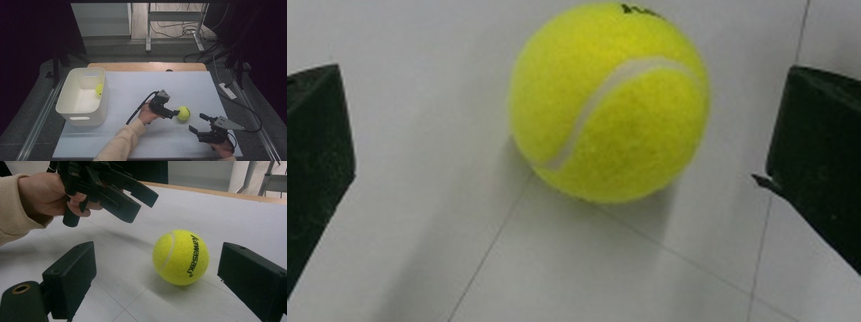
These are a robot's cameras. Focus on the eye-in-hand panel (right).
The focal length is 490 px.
1. I'm curious how wide the ball at (610,101) is.
From the image, the width of the ball at (610,101) is estimated at 6.1 centimeters.
